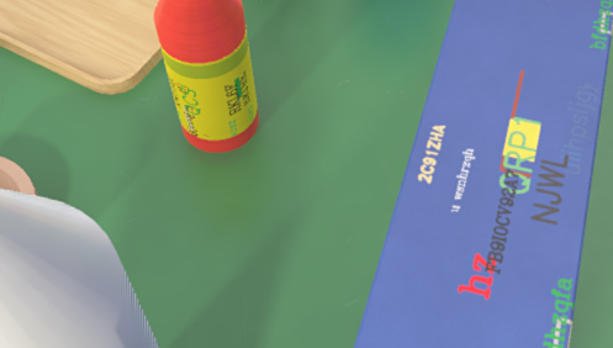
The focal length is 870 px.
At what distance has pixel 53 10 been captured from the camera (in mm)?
703

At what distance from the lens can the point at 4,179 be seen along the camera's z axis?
574mm

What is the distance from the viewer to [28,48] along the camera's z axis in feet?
2.196

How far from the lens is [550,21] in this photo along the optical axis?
299mm

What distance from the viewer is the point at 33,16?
700mm

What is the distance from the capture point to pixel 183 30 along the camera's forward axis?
1.726 feet

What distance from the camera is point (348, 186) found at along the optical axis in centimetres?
60.0

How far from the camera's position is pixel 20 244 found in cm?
26.7

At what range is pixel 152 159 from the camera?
62.0 centimetres
